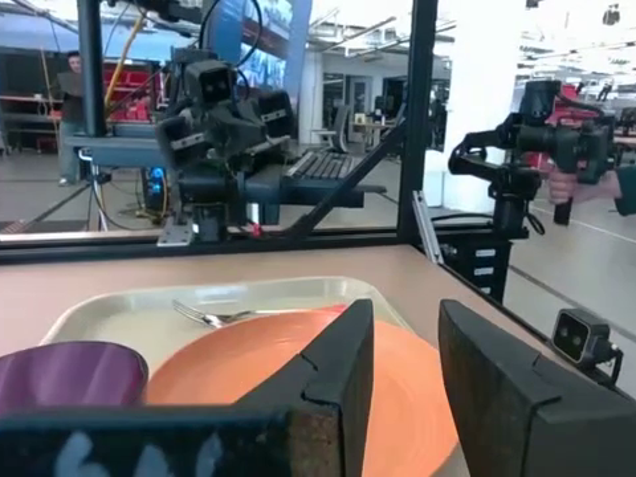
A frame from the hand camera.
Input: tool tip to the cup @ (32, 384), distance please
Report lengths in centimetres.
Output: 21.1
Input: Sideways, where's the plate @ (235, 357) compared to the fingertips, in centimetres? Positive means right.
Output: -13.5
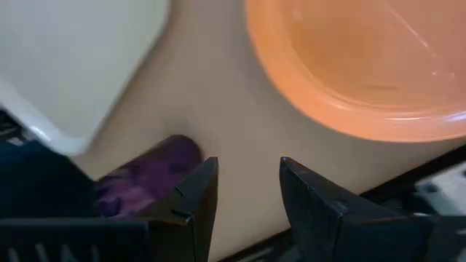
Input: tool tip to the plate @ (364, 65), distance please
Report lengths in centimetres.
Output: 19.3
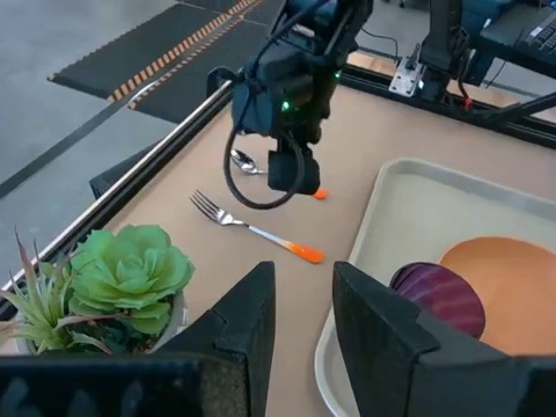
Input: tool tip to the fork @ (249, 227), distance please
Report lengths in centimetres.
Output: 42.9
